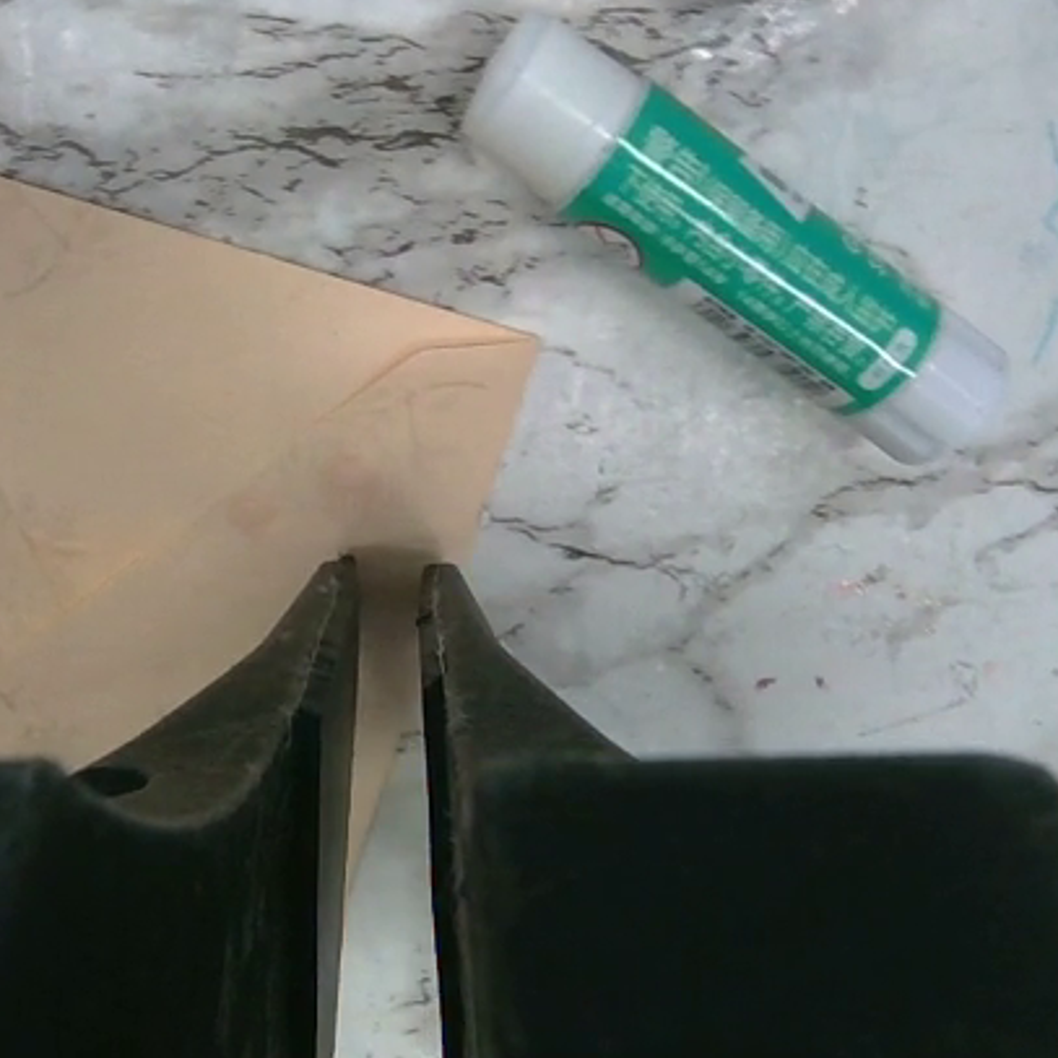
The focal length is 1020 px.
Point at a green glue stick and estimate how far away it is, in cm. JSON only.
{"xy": [625, 162], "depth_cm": 11.8}
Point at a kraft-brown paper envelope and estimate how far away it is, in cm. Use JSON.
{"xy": [29, 443], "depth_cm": 14.5}
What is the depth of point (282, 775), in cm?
8.0
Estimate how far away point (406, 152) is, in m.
0.135
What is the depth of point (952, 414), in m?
0.129
